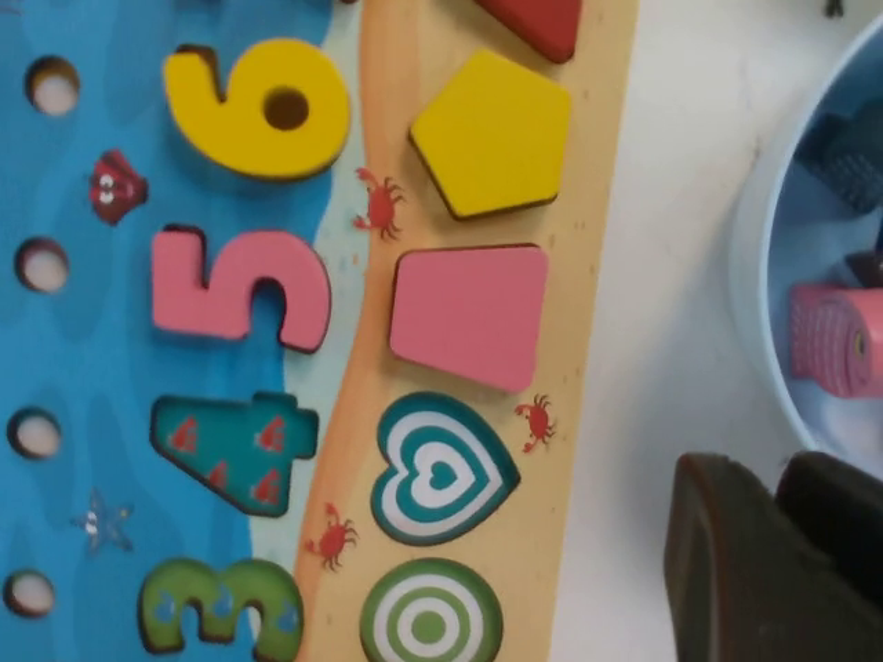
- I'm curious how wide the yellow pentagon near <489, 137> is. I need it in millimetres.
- ~33 millimetres.
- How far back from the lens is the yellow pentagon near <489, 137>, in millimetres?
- ~182 millimetres.
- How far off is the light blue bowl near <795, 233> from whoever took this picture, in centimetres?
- ~19.7 centimetres.
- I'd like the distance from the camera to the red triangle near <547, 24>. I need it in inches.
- ~7.1 inches.
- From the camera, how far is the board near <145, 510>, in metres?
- ~0.198 metres.
